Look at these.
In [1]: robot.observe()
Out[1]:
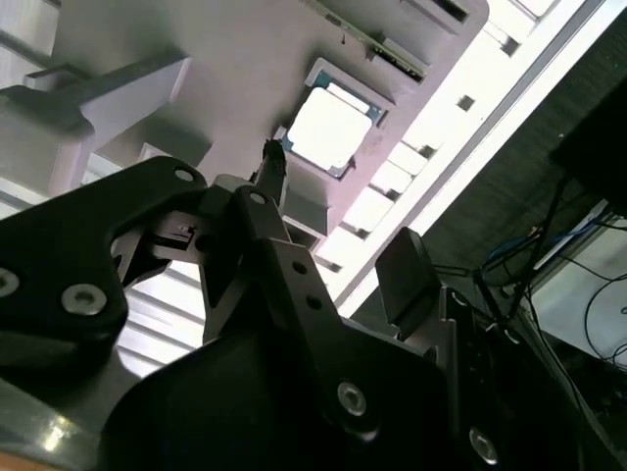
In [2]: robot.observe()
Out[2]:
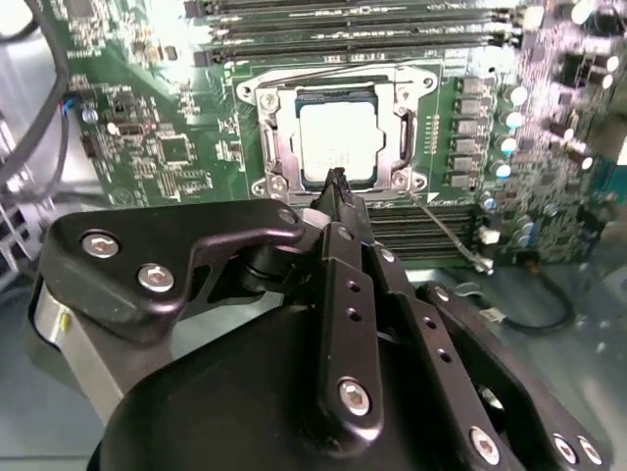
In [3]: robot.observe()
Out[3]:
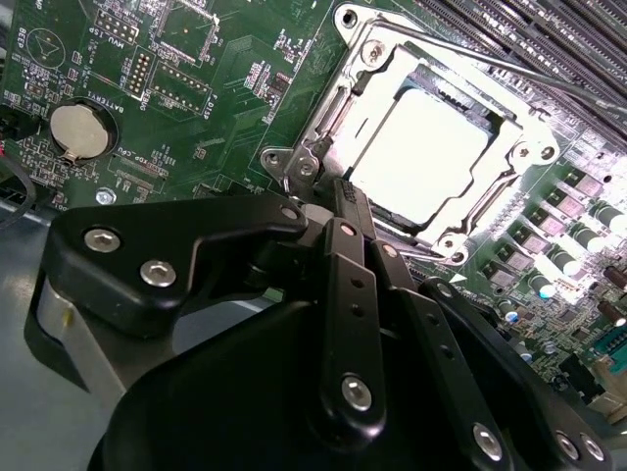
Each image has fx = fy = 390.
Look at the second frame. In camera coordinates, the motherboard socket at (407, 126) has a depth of 211 mm.
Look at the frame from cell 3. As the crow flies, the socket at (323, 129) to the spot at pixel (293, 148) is 15 mm.
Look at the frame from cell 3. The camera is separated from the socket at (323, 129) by 142 mm.
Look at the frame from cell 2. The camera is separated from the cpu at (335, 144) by 210 mm.
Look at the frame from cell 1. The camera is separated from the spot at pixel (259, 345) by 76 mm.
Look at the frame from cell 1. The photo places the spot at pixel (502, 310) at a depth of 1051 mm.
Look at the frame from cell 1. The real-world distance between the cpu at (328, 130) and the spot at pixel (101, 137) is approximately 129 mm.
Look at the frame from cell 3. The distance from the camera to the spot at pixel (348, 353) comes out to 73 mm.
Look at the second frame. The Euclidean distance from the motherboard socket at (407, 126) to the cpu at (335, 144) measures 40 mm.
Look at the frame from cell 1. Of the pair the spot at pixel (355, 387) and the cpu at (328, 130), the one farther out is the cpu at (328, 130).
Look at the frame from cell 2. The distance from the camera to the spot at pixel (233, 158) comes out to 224 mm.
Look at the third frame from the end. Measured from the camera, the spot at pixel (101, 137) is 166 mm away.
